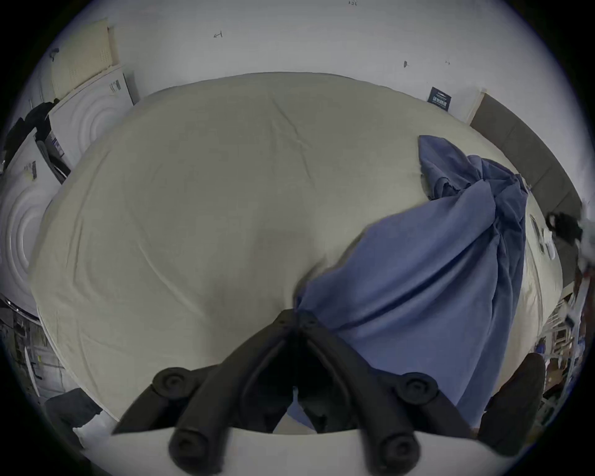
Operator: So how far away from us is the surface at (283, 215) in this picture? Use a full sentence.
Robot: The estimated depth of the surface at (283, 215) from the camera is 143 millimetres.
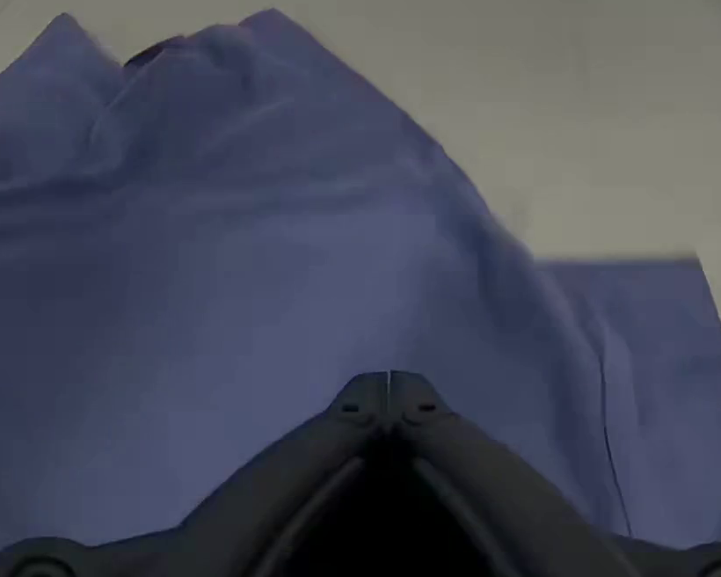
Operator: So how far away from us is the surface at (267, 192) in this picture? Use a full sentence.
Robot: The estimated depth of the surface at (267, 192) from the camera is 265 millimetres.
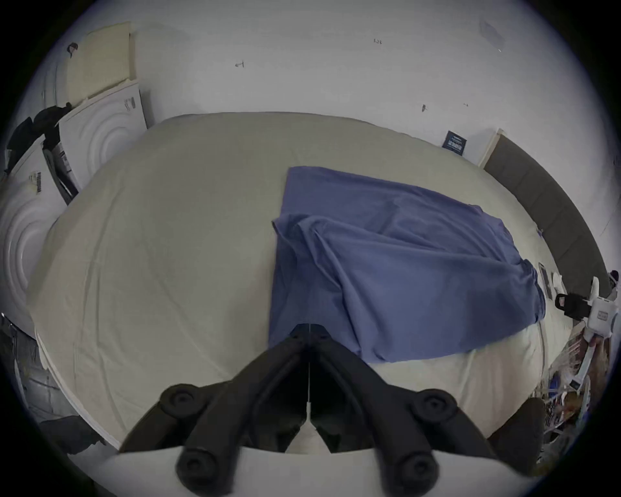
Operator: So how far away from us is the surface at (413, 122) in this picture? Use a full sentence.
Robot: The estimated depth of the surface at (413, 122) from the camera is 747 millimetres.
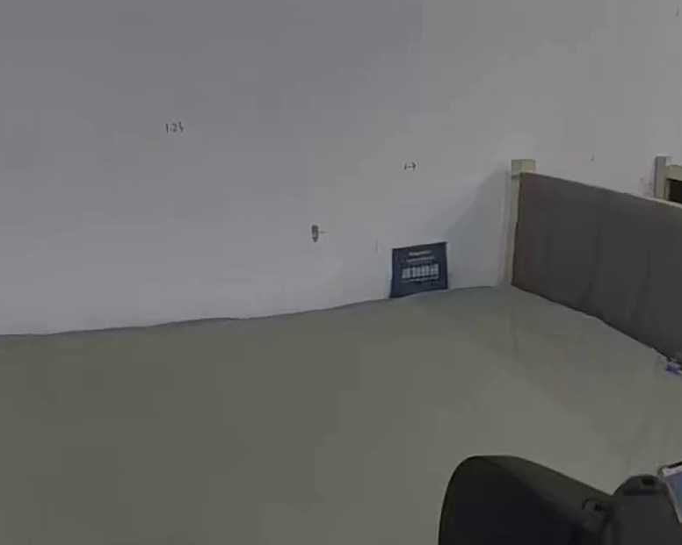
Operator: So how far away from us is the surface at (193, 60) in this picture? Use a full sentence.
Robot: The estimated depth of the surface at (193, 60) from the camera is 1025 millimetres.
